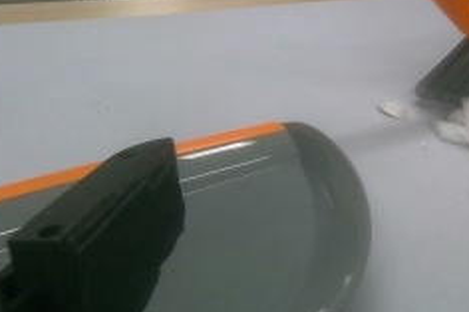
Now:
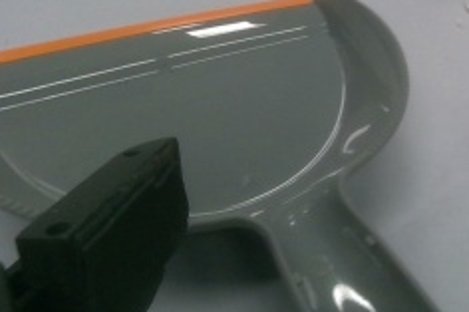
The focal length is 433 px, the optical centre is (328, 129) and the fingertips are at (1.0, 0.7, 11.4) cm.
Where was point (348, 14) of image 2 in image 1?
[317, 145]
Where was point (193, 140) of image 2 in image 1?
[167, 285]
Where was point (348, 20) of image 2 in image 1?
[317, 151]
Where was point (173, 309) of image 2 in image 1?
out of view
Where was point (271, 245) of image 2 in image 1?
out of view
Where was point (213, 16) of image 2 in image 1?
[196, 145]
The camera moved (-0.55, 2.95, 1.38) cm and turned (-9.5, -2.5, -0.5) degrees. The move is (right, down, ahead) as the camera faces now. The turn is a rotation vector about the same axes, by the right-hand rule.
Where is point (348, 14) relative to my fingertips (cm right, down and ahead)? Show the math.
Match in image 1: (317, 145)
Lens distortion: small
With the camera's turn undone = (317, 145) rotated by (9.5, 2.5, 0.5) degrees = (336, 73)
Shift in y = 73 − 14 = 59 px
Pixels from centre = 73 − 129 = -56 px
Depth = (focal length × move down − pixels from centre × move ahead) ÷ shift = (433 × 2.95 − (-56) × 1.38) ÷ 59 = (1277.35 − (-77.28)) ÷ 59 = 1354.63 ÷ 59 = 23.0 cm
Right of the camera = (x − centre x) × depth ÷ focal length = (348 − 328) × 23.0 ÷ 433 = 1.1 cm
Down from the camera = (y − centre y) × depth ÷ focal length = (14 − 129) × 23.0 ÷ 433 = -6.1 cm
Offset = (right, down, depth) − fingertips = (1.1, -6.1, 23.0) − (1.0, 0.7, 11.4) = (0.1, -6.8, 11.6) cm
Between the fingers? no
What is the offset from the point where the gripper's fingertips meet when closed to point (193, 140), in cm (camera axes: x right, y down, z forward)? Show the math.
Match in image 1: (167, 285)
Lens distortion: small
With the camera's turn undone = (167, 285) rotated by (9.5, 2.5, 0.5) degrees = (194, 205)
Shift in y = 205 − 140 = 65 px
Pixels from centre = 205 − 129 = 76 px
Depth = (focal length × move down − pixels from centre × move ahead) ÷ shift = (433 × 2.95 − 76 × 1.38) ÷ 65 = (1277.35 − 104.88) ÷ 65 = 1172.47 ÷ 65 = 18.0 cm
Right of the camera = (x − centre x) × depth ÷ focal length = (193 − 328) × 18.0 ÷ 433 = -5.6 cm
Down from the camera = (y − centre y) × depth ÷ focal length = (140 − 129) × 18.0 ÷ 433 = 0.5 cm
Offset = (right, down, depth) − fingertips = (-5.6, 0.5, 18.0) − (1.0, 0.7, 11.4) = (-6.6, -0.2, 6.6) cm
Between the fingers? no
